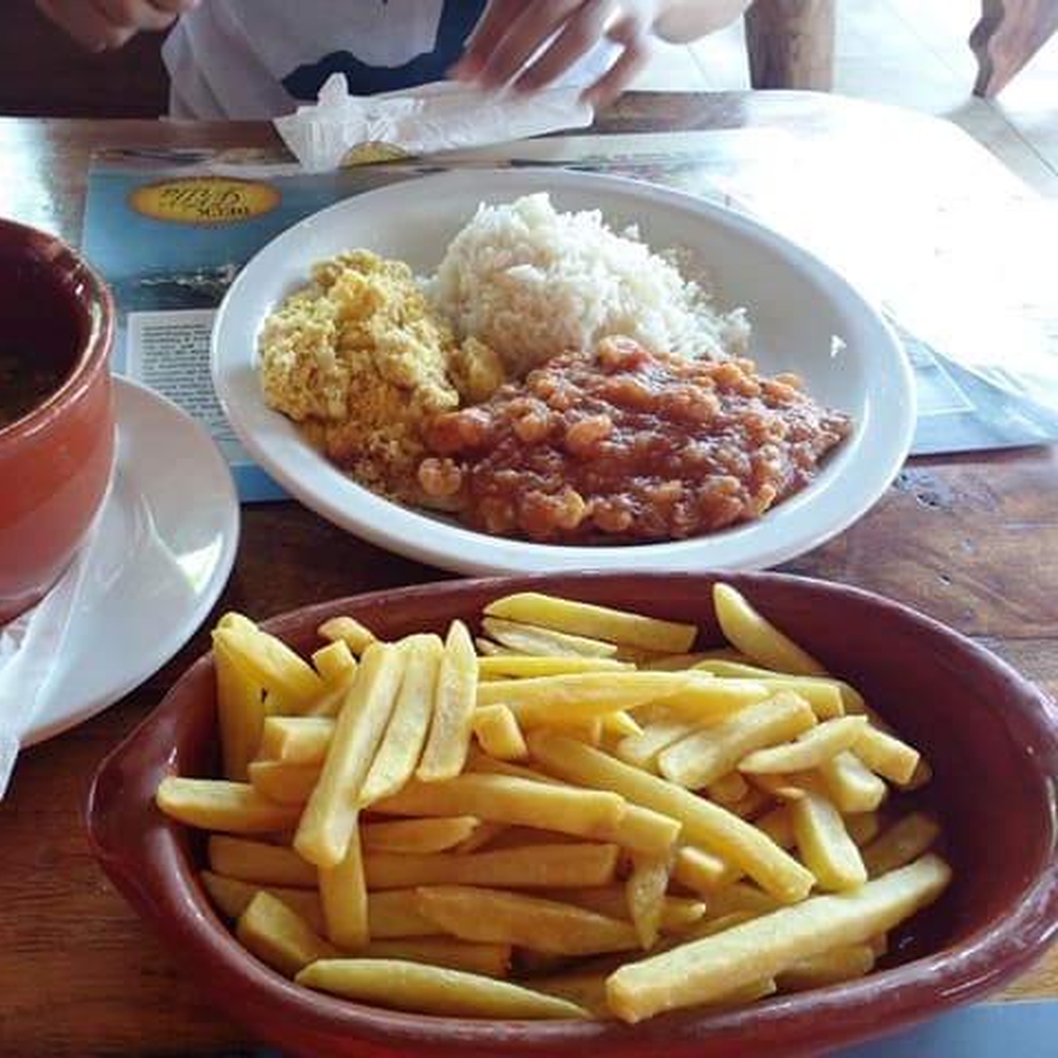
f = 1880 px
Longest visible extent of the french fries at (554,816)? Approximately 0.201 meters.
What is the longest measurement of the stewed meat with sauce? It's about 0.147 meters long.
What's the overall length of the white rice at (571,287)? around 0.120 meters
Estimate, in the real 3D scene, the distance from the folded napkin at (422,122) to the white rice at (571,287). It's about 0.172 meters.
